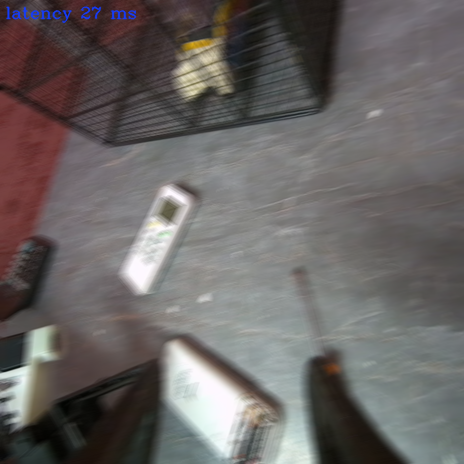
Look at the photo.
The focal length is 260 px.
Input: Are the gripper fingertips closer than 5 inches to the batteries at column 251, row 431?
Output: No.
